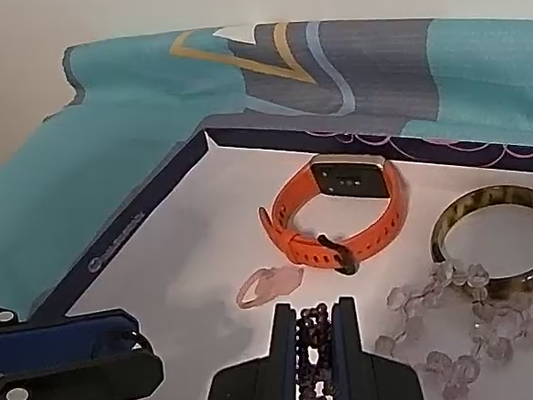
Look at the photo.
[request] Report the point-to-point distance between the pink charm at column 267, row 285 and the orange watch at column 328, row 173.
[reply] 6.7 cm
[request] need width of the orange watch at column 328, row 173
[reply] 6.7 cm
